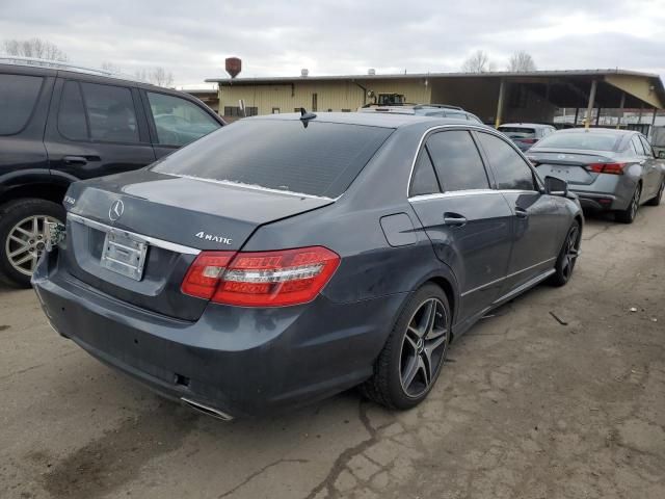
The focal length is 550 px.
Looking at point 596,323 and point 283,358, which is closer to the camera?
point 283,358

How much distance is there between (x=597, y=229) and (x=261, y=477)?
7552 millimetres

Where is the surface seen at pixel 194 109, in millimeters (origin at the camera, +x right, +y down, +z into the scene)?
(-1430, -1451, 5758)

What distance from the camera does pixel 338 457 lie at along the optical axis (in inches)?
103

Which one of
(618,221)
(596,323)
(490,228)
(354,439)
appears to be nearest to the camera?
(354,439)

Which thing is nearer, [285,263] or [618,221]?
[285,263]

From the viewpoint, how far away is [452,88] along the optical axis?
28.7 metres

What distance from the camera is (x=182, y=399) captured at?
7.69ft

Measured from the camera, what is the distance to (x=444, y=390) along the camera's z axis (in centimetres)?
331

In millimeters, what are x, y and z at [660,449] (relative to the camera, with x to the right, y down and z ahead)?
(1647, 1005, 2785)

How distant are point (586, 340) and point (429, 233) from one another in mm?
1983

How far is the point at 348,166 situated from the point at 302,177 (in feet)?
0.79

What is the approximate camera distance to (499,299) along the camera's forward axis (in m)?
4.05

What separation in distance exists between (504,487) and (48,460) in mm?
2063

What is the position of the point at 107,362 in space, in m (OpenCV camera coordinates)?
(-1.05, 0.52, 2.58)

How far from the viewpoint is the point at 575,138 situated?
9.16 meters

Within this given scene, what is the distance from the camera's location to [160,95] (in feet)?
17.9

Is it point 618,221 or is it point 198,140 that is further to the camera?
point 618,221

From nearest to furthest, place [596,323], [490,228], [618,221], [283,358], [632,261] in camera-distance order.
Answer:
1. [283,358]
2. [490,228]
3. [596,323]
4. [632,261]
5. [618,221]

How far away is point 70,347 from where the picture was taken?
3.62 m

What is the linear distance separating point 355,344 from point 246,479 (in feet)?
2.50

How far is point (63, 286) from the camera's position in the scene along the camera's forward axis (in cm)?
275

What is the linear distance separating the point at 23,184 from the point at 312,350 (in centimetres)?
329
